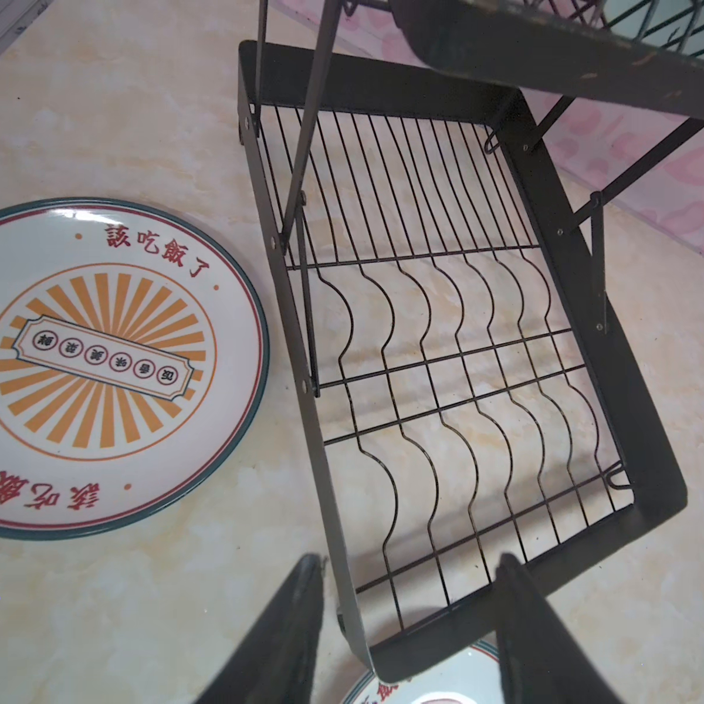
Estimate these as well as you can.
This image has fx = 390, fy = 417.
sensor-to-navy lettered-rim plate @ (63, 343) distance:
0.249 m
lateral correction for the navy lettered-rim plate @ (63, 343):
left
